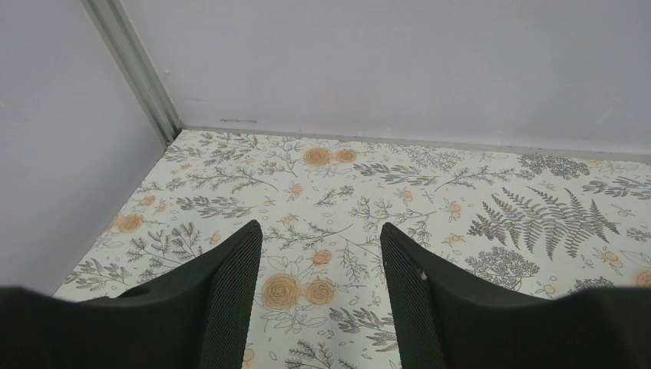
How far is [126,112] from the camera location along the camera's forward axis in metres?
0.480

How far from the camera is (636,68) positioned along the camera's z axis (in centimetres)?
36.2

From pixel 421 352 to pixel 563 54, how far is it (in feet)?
1.352

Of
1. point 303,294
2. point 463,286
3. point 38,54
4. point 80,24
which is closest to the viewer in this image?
point 463,286

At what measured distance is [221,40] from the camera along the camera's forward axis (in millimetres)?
437

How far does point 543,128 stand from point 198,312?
495 millimetres

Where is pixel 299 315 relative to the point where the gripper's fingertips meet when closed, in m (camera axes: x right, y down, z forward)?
(-0.025, 0.103, 0.165)

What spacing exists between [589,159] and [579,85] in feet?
0.327

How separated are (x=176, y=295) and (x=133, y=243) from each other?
0.375 metres

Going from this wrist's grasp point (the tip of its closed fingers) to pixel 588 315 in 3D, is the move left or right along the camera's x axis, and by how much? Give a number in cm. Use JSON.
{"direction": "right", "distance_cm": 3.3}

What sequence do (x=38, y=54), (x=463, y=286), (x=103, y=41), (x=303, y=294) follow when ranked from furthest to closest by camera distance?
(x=103, y=41) > (x=38, y=54) > (x=303, y=294) > (x=463, y=286)

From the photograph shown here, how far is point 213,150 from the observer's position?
495mm

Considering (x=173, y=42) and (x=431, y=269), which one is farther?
(x=173, y=42)

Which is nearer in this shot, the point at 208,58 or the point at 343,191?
the point at 343,191

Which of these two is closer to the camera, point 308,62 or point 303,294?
point 303,294

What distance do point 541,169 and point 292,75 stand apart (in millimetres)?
349

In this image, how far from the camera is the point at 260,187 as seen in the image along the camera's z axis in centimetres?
43.5

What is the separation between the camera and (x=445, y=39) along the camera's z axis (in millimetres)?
379

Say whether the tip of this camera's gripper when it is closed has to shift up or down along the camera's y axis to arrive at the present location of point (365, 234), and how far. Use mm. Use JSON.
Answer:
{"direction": "down", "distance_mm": 33}

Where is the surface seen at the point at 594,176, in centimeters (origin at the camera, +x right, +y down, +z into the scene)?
(32.9, -1.4, 40.2)

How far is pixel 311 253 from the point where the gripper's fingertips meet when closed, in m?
0.218

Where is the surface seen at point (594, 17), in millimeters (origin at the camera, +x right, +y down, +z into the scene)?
(273, -174, 334)

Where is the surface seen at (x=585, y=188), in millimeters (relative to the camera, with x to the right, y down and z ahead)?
(309, 1, 391)

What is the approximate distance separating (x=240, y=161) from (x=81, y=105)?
206mm

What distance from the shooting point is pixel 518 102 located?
1.372ft

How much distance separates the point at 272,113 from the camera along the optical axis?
513 mm

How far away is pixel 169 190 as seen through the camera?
0.446 metres
